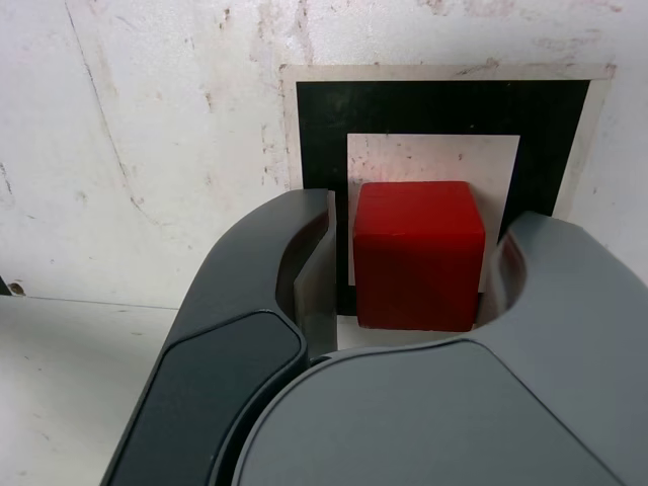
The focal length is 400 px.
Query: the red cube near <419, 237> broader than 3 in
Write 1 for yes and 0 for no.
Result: 0
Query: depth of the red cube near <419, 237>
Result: 11.5 cm
